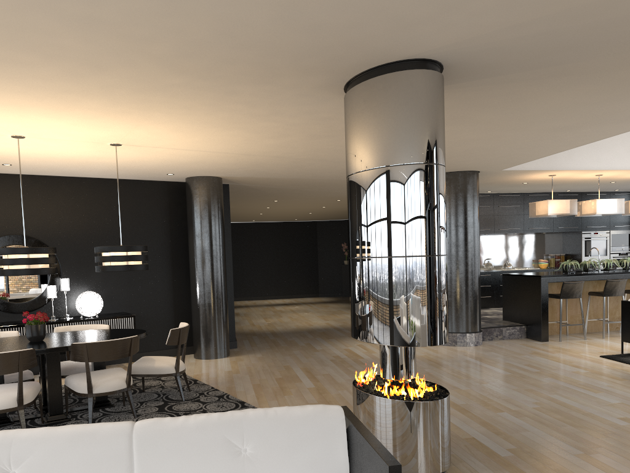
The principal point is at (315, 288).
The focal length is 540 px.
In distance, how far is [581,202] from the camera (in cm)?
950

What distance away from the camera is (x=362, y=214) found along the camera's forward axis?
3.76m

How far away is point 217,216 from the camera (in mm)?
8151

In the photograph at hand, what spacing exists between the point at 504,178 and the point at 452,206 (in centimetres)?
161

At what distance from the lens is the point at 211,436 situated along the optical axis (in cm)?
242

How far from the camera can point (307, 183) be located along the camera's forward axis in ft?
30.5

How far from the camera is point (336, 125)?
5152 millimetres

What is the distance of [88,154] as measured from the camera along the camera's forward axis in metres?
6.17

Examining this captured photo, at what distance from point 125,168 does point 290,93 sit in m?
3.82

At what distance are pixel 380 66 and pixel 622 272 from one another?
23.7 ft

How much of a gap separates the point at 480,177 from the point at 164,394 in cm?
624

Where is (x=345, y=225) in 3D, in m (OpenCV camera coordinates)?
(1.08, -2.24, 19.34)

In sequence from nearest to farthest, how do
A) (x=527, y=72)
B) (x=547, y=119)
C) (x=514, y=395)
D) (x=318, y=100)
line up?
(x=527, y=72), (x=318, y=100), (x=547, y=119), (x=514, y=395)

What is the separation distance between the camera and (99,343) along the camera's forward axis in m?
4.91

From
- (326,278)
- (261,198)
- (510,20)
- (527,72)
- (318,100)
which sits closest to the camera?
(510,20)

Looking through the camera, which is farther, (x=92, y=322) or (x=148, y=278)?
(x=148, y=278)

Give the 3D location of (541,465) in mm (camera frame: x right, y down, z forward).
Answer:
(1579, 1234, 3783)

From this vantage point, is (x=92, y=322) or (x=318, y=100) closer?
(x=318, y=100)

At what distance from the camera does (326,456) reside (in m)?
2.50

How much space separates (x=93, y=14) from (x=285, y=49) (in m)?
1.07

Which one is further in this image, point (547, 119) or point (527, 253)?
point (527, 253)

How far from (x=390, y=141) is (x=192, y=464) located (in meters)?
2.31

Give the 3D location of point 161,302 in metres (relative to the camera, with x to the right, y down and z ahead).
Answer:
(-2.38, 0.21, 8.41)
